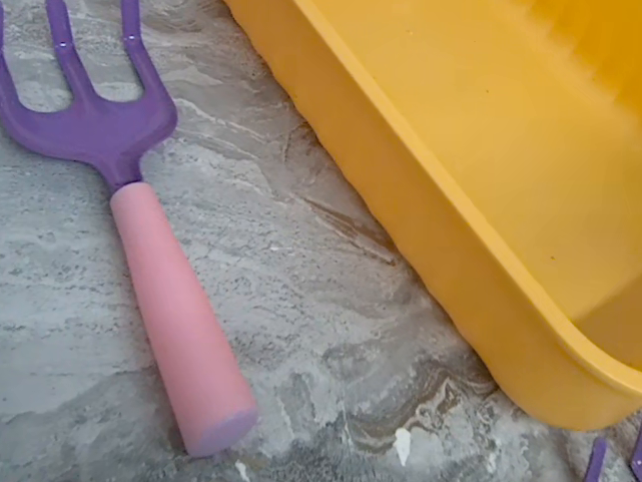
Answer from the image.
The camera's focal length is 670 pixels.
Operator: Checking: how far is pixel (433, 229) from my camera right now? Answer in a sentence.
Robot: Its depth is about 27.8 cm.
Operator: Checking: how far is pixel (6, 82) from my camera right now? Answer in a sentence.
Robot: Its depth is about 30.7 cm.
Operator: Checking: how far is pixel (239, 109) from my camera right now? Answer in a sentence.
Robot: Its depth is about 34.3 cm.
Operator: Checking: how far is pixel (612, 281) from my camera right now? Answer in a sentence.
Robot: Its depth is about 33.7 cm.
Operator: Checking: how far is pixel (357, 144) from my camera right now? Answer in a sentence.
Robot: Its depth is about 30.2 cm.
Operator: Checking: how far is pixel (420, 433) from my camera right now? Answer in a sentence.
Robot: Its depth is about 27.7 cm.
Operator: What's the range from the camera to pixel (273, 14)? Tell me briefly.
Robot: About 32.1 cm.
Operator: Pixel (273, 14) from pixel (433, 229), distance? Answer in a sentence.
Robot: The distance is about 12.8 cm.
